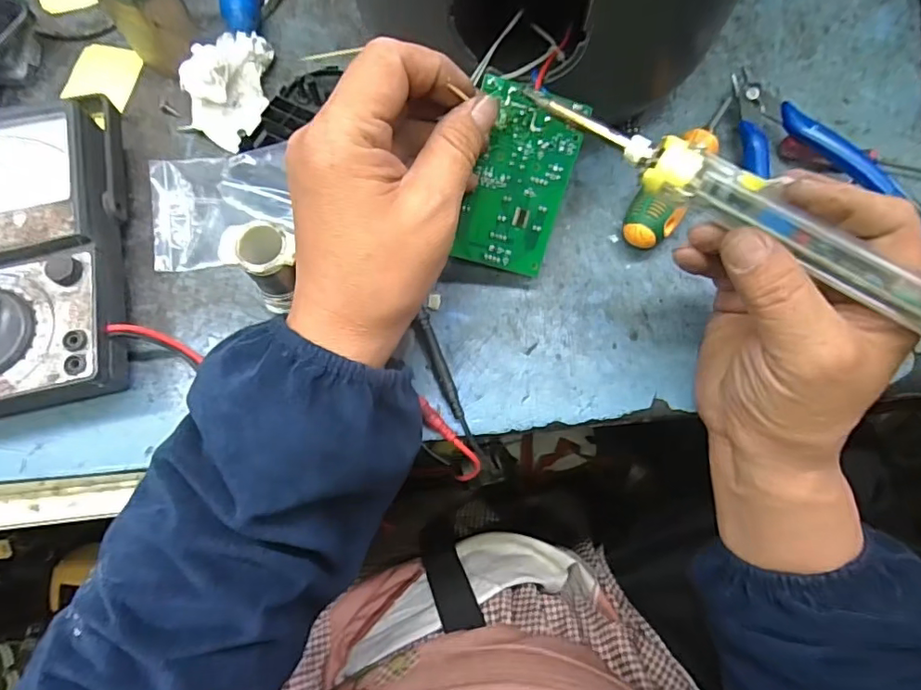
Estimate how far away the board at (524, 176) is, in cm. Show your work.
Edges: (520, 84), (476, 264)
Real span ≈ 10.3 cm
Apparent span = √((520 − 476)² + (264 − 84)²) = 185 px
Focal length ≈ 550 px
Distance from the camera = focal length × real span / apparent span = 550 × 10.3 / 185 = 30.6 cm
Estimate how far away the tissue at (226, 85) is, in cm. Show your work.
Edges: (227, 32), (227, 152)
Real span ≈ 7.6 cm
Apparent span = 152 − 32 = 120 px
Distance from the camera = focal length × real span / apparent span = 550 × 7.6 / 120 = 34.8 cm
